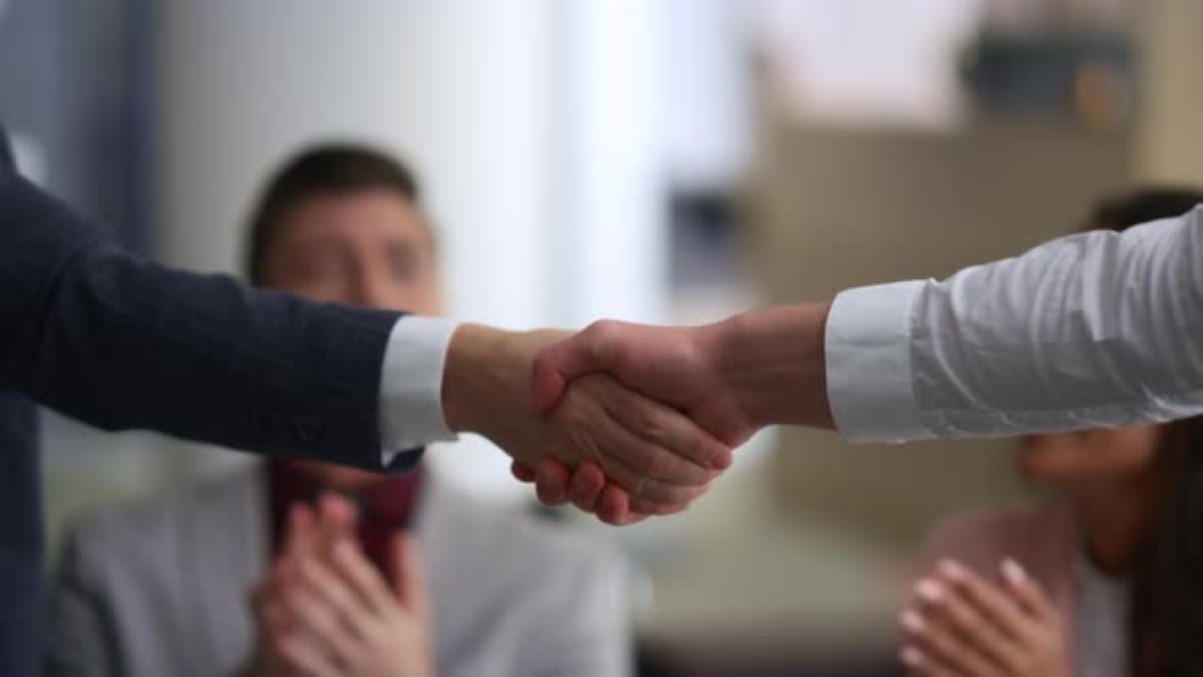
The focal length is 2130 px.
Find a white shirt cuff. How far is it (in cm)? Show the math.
Pixel: (873, 363)
Endpoints: (873, 286), (875, 441)
Size in pixels = sqrt((875 - 873)^2 + (441 - 286)^2) = 155 px
Real size ≈ 9.5 cm
Depth = focal length * real size / size in pixels = 2130 * 9.5 / 155 = 130.5 cm
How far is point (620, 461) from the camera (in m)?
1.437
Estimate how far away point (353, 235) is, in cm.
169.8
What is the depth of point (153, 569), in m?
1.714
